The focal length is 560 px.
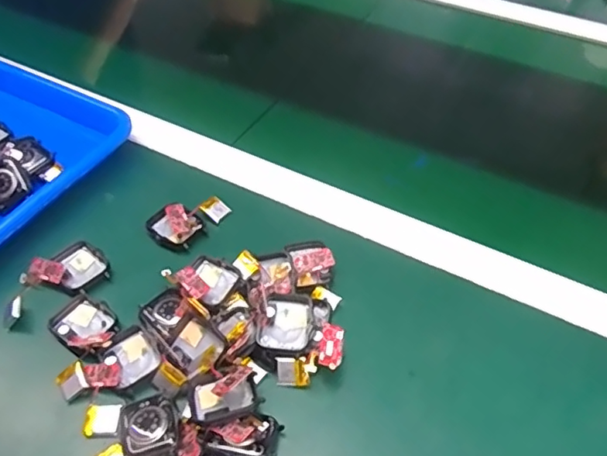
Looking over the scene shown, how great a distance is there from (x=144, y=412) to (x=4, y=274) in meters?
0.181

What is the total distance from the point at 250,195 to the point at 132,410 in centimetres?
21.0

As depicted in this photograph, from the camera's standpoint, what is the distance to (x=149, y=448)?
0.344 metres

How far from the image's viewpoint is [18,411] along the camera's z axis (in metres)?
0.374

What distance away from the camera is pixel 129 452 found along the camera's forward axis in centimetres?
34.2

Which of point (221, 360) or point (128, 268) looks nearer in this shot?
point (221, 360)

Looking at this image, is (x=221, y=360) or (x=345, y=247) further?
(x=345, y=247)

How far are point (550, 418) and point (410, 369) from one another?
95 mm

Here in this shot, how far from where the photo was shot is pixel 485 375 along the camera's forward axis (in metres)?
0.392

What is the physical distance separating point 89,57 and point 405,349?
48.80 inches

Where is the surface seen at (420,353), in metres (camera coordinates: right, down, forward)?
(0.086, 0.091, 0.408)

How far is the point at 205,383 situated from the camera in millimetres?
369

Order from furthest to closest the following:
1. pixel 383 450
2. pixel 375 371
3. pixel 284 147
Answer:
pixel 284 147 → pixel 375 371 → pixel 383 450

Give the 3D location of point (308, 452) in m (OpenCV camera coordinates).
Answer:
(0.003, 0.143, 0.358)

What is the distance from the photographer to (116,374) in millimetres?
380

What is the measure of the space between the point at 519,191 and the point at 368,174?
0.458 ft

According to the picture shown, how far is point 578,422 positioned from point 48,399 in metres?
0.353

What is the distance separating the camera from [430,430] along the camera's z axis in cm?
36.8

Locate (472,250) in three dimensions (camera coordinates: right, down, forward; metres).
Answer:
(0.139, 0.018, 0.460)

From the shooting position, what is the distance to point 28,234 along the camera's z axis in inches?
18.61

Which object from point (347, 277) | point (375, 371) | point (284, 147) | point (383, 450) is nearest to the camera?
point (383, 450)

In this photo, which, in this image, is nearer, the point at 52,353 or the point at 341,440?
the point at 341,440

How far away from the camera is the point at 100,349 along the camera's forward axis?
15.49 inches
